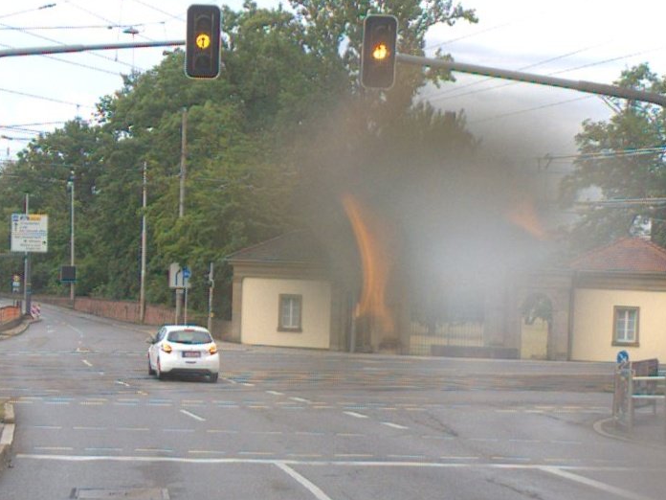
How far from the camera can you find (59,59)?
77.1 ft

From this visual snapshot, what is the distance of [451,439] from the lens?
2585cm

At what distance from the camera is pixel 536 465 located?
2047 cm

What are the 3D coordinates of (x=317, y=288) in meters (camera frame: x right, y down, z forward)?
(-0.78, 1.83, 76.68)

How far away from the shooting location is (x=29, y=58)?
76.8ft

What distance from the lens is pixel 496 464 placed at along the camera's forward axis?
20.3 metres

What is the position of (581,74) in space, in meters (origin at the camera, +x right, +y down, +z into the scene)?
(4.57, -3.07, 28.91)

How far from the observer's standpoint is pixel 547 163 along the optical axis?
5216 centimetres

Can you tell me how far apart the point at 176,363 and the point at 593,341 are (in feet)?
117

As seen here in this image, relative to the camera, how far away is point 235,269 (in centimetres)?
7754

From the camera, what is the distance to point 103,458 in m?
19.3

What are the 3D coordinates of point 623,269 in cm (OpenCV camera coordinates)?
(1354, 89, 7291)

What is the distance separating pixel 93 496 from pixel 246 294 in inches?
2469

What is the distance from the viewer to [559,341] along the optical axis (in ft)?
236
